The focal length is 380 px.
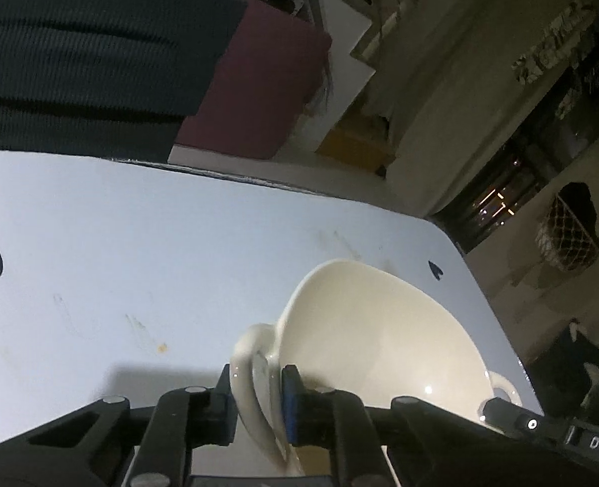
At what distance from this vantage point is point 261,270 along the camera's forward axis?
10.51 inches

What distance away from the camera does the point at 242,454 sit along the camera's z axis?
16.8cm

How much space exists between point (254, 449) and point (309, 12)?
6.296 ft

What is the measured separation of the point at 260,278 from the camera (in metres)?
0.261

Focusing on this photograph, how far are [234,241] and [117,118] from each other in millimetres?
462

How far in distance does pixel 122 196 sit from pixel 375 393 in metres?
0.211

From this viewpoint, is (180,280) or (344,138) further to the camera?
(344,138)

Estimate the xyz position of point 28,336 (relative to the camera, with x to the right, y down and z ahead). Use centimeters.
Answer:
(-13.1, 4.2, 14.2)

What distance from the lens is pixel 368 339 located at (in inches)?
8.47

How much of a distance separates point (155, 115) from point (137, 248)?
488 mm

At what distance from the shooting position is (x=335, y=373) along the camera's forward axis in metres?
0.200

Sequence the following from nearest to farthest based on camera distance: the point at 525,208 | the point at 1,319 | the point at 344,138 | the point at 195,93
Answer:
the point at 1,319
the point at 195,93
the point at 525,208
the point at 344,138

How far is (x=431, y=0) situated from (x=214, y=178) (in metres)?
2.238

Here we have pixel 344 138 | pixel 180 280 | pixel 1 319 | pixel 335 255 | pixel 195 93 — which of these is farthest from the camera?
pixel 344 138

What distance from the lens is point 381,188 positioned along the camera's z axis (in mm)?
2753

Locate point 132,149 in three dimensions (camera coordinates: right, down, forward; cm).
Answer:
(-30.9, -18.4, 63.9)

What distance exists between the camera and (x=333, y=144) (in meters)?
2.476

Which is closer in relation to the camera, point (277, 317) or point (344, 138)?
point (277, 317)

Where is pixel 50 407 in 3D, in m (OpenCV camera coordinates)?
(-0.111, 0.072, 0.128)

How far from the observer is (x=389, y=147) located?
2786 millimetres

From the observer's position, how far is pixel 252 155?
6.508ft

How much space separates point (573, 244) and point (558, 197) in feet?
0.717
